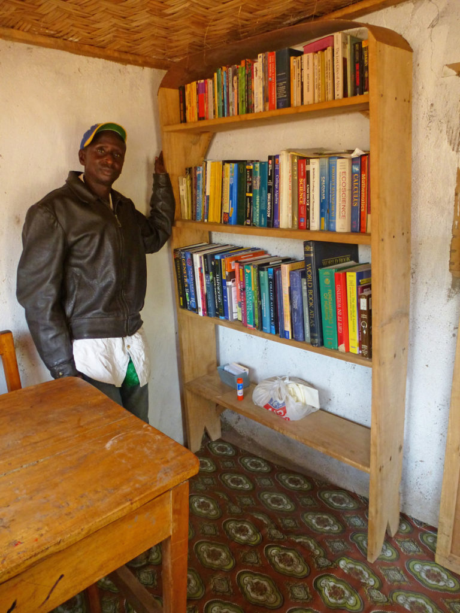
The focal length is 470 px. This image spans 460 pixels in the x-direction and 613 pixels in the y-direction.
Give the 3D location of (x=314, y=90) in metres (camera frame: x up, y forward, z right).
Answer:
(0.78, 1.70, 0.30)

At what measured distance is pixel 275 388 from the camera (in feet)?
7.45

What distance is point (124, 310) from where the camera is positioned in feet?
6.58

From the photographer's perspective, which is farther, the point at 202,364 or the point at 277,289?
the point at 202,364

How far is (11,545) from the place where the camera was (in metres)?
0.88

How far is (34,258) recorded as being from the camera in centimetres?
177

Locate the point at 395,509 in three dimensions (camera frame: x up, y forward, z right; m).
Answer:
(-0.85, 1.96, 0.69)

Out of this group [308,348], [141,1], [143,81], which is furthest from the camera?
[143,81]

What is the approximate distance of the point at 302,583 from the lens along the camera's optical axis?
69.1 inches

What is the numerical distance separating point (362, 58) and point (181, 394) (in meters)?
1.98

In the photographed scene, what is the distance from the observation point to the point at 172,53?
2211 millimetres

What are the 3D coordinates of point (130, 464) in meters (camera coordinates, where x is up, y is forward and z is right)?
(-0.38, 1.12, -0.24)

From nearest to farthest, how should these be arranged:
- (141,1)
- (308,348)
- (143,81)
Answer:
(141,1), (308,348), (143,81)

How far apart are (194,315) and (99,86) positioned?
46.2 inches

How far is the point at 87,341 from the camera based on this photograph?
1908 mm

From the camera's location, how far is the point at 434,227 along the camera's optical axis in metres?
1.75

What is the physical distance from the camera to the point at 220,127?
221 cm

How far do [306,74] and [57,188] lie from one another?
45.7 inches

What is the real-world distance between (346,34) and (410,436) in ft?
5.18

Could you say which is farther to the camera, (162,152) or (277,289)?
(162,152)

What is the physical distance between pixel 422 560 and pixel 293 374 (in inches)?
38.0

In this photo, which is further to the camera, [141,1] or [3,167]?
[3,167]

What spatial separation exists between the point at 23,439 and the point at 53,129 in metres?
1.41
